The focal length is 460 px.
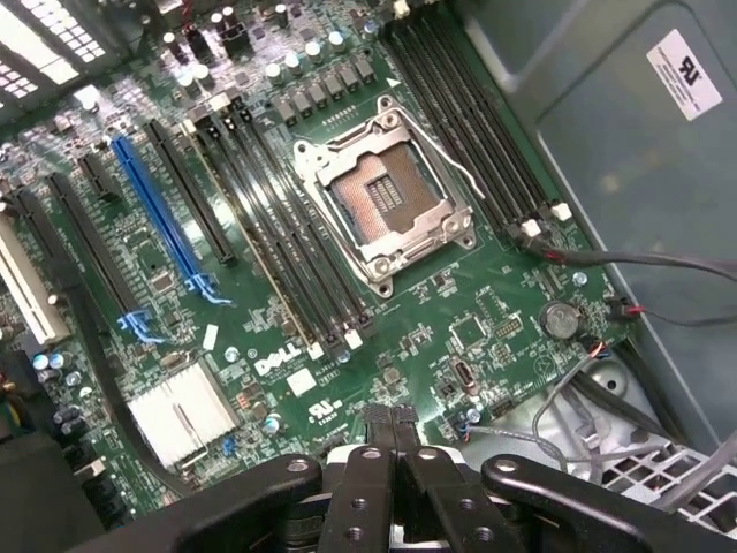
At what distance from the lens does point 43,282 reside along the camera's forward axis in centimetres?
25.1

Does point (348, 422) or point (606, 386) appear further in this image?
point (606, 386)

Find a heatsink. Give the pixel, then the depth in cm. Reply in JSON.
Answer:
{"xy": [179, 409], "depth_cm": 24.2}

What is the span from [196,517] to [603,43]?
0.712 ft

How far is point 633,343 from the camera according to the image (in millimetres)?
279

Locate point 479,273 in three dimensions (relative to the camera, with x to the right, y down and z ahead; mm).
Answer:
(65, -5, 262)

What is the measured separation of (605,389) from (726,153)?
0.156 metres

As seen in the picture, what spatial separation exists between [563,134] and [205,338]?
0.737 ft

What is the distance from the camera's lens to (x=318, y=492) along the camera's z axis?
0.324 feet

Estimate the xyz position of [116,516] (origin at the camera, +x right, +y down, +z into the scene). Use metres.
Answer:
(-0.135, 0.126, 0.242)

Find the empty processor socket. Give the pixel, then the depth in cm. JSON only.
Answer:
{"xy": [387, 196], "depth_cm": 26.1}

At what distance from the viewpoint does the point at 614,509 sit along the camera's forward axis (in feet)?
0.279

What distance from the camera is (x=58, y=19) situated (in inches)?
8.47

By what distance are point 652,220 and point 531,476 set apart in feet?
0.556

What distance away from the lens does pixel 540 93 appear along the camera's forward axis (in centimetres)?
24.0

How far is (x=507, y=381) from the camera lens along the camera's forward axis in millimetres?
260

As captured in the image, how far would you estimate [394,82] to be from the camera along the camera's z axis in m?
0.266

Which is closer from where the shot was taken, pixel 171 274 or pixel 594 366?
pixel 171 274
